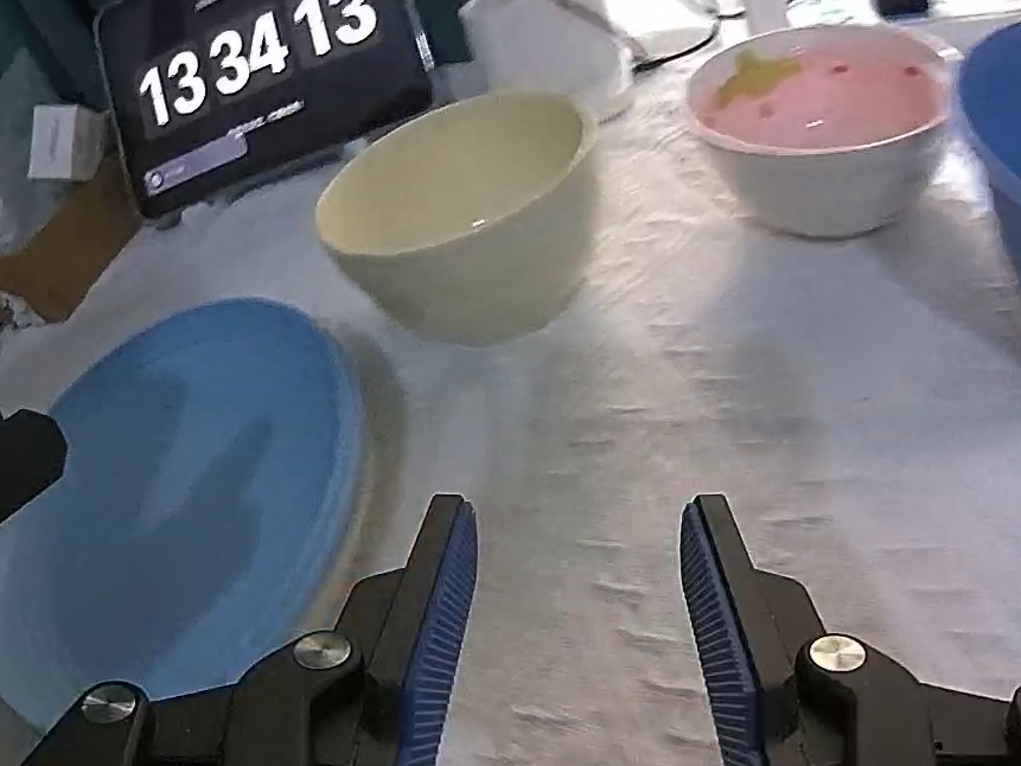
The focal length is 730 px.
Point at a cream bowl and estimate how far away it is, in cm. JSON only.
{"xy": [471, 170], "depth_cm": 33.4}
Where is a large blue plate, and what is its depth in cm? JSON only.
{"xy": [195, 523], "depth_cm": 25.9}
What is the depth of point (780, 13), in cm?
37.2
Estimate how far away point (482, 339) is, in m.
0.291
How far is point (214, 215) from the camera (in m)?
0.473
